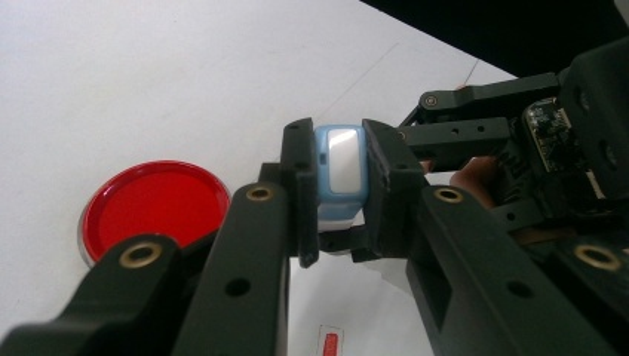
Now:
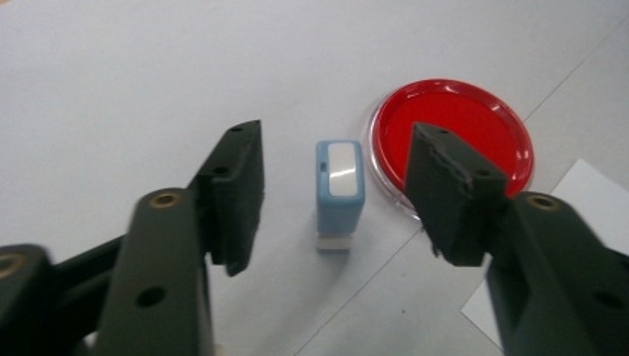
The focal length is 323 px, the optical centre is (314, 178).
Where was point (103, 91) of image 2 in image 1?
out of view
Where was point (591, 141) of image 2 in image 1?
hidden
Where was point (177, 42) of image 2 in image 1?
out of view
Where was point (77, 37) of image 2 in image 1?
out of view
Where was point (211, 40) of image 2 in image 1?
out of view
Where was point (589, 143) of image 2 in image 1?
hidden
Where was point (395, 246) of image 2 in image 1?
hidden
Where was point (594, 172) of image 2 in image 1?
hidden
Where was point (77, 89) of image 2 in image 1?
out of view
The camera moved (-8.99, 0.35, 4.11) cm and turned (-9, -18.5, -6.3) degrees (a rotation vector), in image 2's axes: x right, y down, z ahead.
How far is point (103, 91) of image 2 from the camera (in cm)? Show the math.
Same point in image 1: out of view, so can't triangulate
Depth ≈ 18.5 cm
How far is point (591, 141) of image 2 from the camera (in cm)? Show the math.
Same point in image 1: hidden, so can't triangulate
Depth ≈ 17.2 cm
